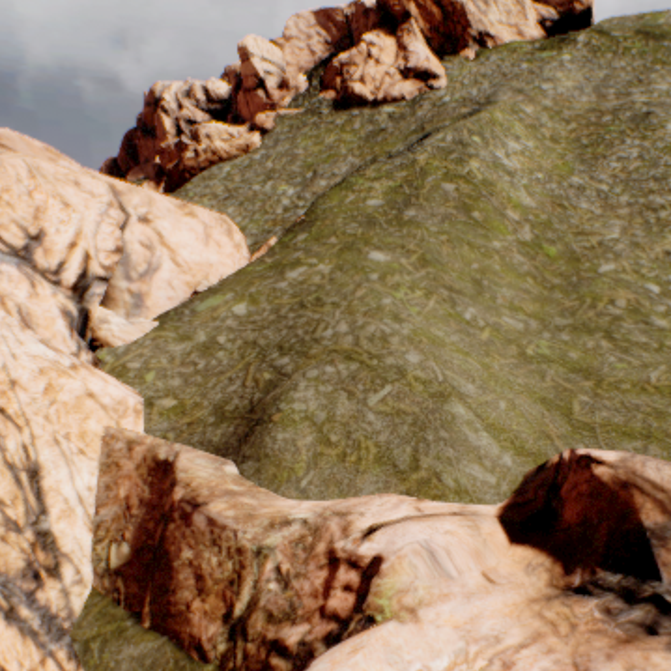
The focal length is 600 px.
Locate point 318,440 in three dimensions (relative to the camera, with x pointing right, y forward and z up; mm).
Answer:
(-470, 18455, -3322)

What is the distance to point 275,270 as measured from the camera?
30602 millimetres

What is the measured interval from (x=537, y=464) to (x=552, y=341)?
8457mm

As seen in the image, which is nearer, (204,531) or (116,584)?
(204,531)

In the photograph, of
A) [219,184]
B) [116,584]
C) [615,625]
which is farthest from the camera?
[219,184]

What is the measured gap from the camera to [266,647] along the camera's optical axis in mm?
12407

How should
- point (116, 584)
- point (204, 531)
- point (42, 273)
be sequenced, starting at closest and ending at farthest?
point (204, 531) → point (116, 584) → point (42, 273)

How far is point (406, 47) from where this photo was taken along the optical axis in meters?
71.7

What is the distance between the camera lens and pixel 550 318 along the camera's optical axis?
26.3 meters

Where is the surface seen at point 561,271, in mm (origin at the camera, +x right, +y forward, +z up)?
(11655, 30314, 3142)

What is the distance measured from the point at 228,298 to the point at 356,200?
12.0 meters

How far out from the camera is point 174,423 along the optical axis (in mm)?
22176

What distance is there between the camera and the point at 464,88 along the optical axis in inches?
2542

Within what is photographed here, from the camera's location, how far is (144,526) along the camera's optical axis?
683 inches

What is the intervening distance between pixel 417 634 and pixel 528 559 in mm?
4079

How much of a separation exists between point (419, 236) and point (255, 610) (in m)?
22.5

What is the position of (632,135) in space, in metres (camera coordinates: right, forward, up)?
(22.37, 45.19, 14.71)

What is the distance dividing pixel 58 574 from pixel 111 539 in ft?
5.55

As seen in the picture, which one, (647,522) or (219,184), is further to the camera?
(219,184)

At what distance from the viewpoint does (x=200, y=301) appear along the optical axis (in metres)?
29.7

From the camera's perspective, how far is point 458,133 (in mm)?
42461

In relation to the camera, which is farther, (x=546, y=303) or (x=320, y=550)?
(x=546, y=303)

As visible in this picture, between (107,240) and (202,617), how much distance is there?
1894 cm
